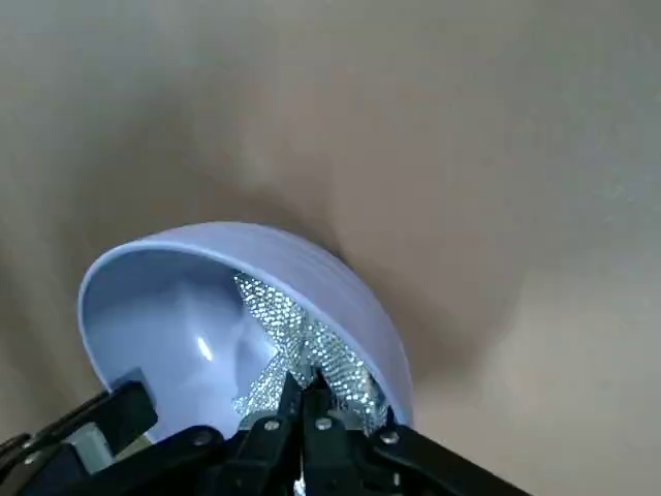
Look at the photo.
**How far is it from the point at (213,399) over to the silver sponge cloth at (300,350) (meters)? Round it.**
About 0.07 meters.

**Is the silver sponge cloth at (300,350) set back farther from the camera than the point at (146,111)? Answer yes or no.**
No.

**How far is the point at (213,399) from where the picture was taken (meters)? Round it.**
About 0.19 meters.

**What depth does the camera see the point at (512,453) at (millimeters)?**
About 184 millimeters.

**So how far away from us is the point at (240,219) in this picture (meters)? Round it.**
About 0.18 meters.

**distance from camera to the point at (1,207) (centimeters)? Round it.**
About 22 centimeters.

